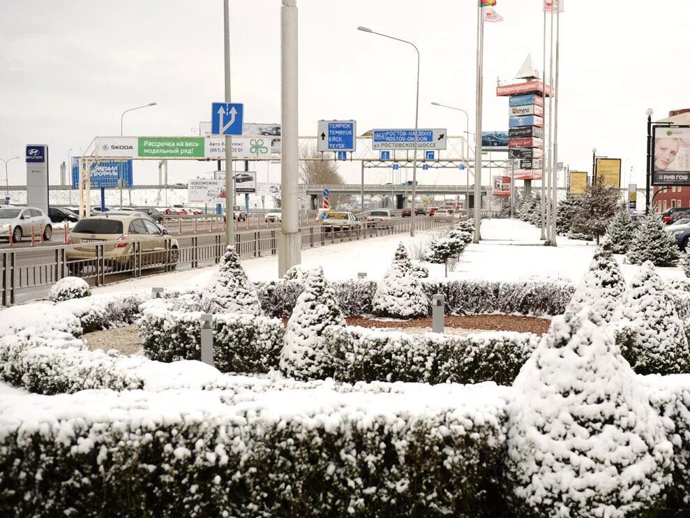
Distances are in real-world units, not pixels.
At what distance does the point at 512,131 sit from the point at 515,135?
104 cm

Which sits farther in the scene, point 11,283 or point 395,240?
point 395,240

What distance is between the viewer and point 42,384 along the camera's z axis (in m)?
6.84

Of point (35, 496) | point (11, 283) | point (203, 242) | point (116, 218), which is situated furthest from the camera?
point (203, 242)

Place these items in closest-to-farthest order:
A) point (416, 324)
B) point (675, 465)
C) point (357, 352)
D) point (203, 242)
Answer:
point (675, 465) → point (357, 352) → point (416, 324) → point (203, 242)

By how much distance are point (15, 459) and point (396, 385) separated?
252 cm

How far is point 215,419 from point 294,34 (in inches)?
345

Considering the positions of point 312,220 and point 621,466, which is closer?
point 621,466

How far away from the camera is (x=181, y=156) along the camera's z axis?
189 ft

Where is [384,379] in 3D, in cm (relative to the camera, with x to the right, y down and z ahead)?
(40, 120, 733)

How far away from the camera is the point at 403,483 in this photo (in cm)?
418

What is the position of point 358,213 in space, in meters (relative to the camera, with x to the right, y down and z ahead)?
(1.46, -4.77, 77.03)

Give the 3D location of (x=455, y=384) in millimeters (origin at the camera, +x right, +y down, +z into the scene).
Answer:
(772, 877, 5145)

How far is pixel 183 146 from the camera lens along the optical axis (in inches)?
2259

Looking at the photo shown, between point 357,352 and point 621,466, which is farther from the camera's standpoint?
point 357,352

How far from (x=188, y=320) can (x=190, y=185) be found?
50.0 metres

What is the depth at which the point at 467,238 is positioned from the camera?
31.0m

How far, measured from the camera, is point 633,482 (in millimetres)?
4064

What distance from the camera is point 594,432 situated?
416 centimetres

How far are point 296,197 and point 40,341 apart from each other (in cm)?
532

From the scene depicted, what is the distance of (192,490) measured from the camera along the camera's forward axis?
156 inches

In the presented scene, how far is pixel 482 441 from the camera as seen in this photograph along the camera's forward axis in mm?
4287

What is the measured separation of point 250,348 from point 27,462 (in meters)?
4.32
